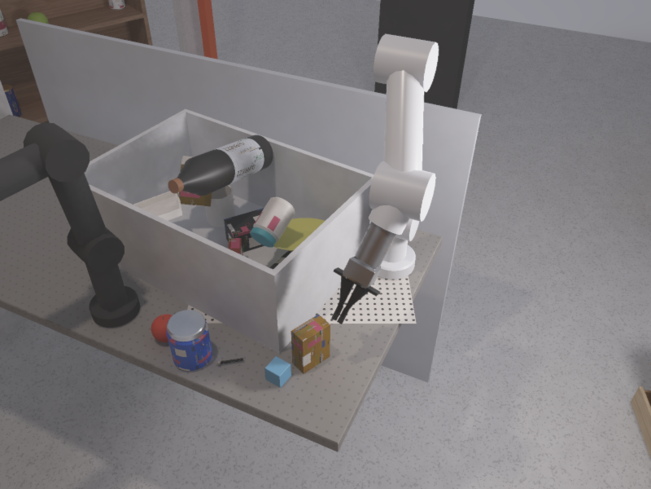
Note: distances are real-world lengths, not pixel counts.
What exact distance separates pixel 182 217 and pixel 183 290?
32.9 centimetres

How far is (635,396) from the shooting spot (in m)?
2.043

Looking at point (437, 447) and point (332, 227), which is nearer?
point (332, 227)

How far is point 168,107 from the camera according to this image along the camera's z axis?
74.88 inches

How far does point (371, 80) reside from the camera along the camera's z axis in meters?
4.141

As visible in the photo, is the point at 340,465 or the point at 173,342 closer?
the point at 173,342

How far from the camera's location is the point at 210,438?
6.446ft

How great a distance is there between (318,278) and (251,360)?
221mm

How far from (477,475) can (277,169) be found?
1.165 m

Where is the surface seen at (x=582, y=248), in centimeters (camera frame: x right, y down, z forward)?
(119.9, 1.7, 274.2)

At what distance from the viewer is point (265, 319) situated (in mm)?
1183

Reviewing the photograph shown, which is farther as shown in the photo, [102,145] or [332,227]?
[102,145]

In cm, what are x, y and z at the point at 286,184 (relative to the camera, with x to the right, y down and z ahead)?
(-10.0, -15.4, 151.3)

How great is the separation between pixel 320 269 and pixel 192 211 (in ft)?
1.691

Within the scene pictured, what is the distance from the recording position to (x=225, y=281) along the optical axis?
1190mm

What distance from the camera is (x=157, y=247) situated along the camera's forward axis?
126.8 cm

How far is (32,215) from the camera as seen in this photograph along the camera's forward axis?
62.36 inches

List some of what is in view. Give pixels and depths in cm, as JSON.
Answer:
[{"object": "bottle", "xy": [223, 166], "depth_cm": 131.6}, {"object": "mug", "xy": [220, 207], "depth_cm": 150.8}]
